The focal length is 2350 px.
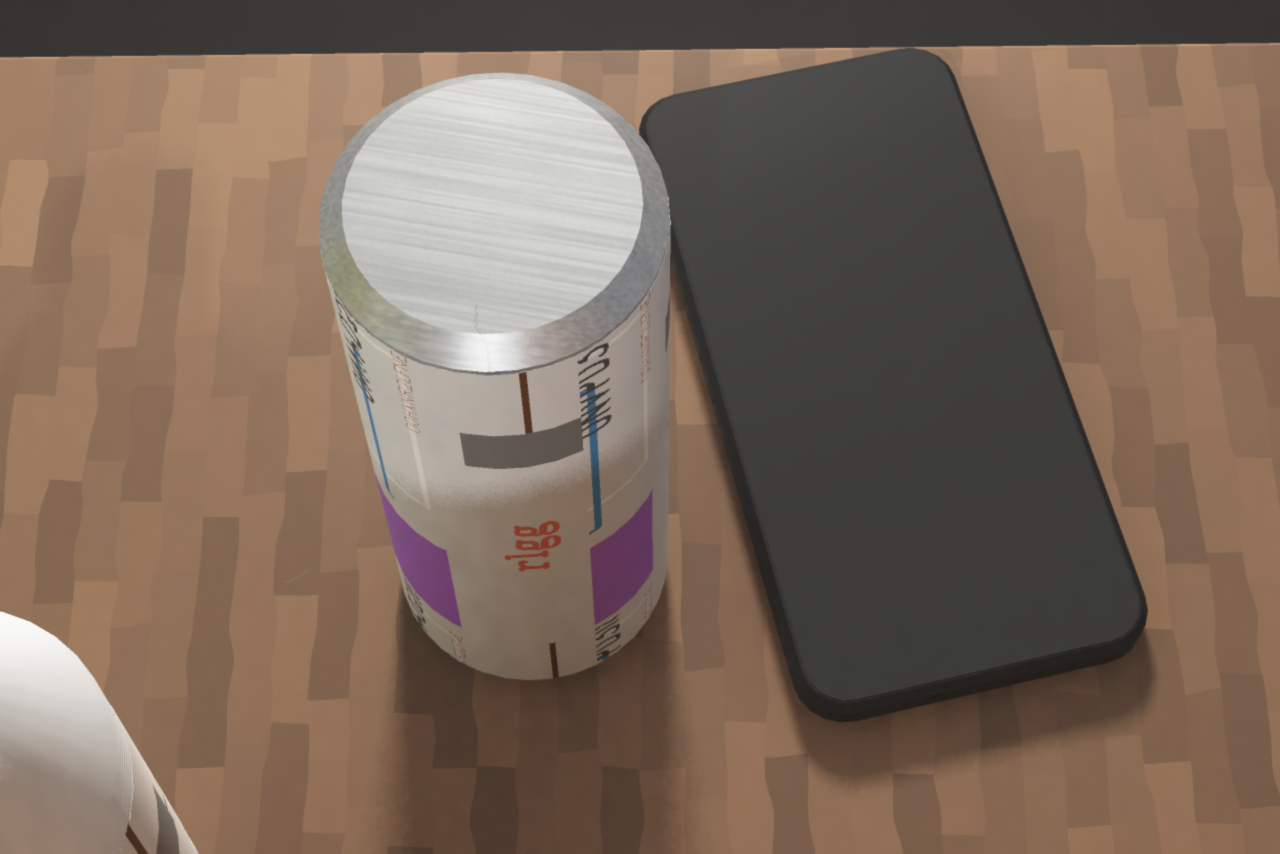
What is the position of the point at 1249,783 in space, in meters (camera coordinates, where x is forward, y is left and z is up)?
(0.448, -0.116, -0.068)

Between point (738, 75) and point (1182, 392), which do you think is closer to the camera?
point (1182, 392)

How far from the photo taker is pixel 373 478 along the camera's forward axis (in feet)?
1.571

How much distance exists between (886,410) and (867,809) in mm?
82

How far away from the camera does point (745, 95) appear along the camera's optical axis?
51.1cm

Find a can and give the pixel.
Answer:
(510, 363)

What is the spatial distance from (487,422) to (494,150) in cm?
4.1

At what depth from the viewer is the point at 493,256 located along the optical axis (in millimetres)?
346

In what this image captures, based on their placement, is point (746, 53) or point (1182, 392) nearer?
point (1182, 392)

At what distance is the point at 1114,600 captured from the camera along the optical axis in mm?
456

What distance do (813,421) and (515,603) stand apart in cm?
8.6

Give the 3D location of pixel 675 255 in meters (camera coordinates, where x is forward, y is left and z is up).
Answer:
(0.494, -0.007, 0.036)

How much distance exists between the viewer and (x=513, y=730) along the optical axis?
0.454 m

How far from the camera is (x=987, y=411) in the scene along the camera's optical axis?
475mm

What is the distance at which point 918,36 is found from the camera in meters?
1.612

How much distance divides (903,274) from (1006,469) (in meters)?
0.049

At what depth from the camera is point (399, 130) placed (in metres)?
0.356

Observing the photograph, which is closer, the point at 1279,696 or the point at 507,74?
the point at 507,74
